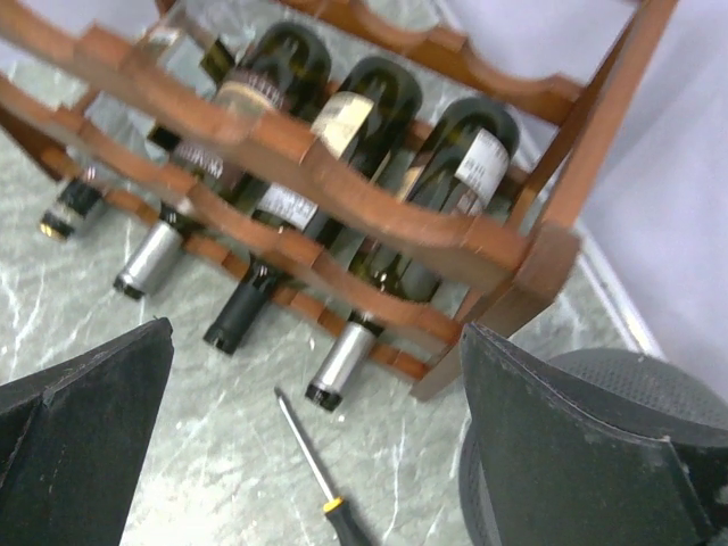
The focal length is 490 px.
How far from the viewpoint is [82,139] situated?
329 mm

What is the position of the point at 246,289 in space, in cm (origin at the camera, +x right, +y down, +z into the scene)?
(-9.7, 1.4, 40.1)

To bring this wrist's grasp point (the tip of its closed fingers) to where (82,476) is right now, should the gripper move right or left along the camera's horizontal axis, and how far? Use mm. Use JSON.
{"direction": "left", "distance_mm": 41}

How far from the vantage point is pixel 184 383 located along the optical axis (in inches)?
16.23

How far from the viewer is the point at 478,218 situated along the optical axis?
0.19 m

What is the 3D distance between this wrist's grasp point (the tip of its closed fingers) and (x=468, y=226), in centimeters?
7.6

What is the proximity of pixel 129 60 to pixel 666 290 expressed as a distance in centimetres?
46.5

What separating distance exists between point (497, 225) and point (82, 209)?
39.2 cm

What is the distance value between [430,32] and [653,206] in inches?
9.68

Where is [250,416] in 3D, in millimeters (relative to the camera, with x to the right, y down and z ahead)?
(-95, 120, 405)

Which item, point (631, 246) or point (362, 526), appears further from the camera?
point (631, 246)

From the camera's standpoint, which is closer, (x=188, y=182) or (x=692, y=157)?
(x=188, y=182)

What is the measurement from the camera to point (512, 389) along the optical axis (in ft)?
0.35

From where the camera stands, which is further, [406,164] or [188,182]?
[406,164]

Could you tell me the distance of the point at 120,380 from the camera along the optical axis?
0.11 metres

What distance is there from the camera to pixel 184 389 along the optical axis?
41.0cm

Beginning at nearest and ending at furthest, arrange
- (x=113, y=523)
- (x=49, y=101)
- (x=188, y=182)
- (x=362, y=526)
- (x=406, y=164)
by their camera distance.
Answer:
(x=113, y=523) → (x=188, y=182) → (x=362, y=526) → (x=406, y=164) → (x=49, y=101)

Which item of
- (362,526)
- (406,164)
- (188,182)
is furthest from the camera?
(406,164)

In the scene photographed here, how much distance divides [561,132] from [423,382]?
0.21 metres

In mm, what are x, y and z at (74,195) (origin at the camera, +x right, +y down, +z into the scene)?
(-260, -70, 425)

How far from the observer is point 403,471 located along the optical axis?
0.40m

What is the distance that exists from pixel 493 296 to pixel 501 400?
0.291ft

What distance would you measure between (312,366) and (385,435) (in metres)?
0.08

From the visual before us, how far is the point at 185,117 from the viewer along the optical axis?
22.3cm

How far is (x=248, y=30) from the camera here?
480mm

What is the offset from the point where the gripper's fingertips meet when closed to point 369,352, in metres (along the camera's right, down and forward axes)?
(0.019, 0.045, 0.244)

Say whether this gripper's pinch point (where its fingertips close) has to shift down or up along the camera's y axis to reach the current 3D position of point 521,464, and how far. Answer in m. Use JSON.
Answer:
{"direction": "down", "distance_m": 0.021}
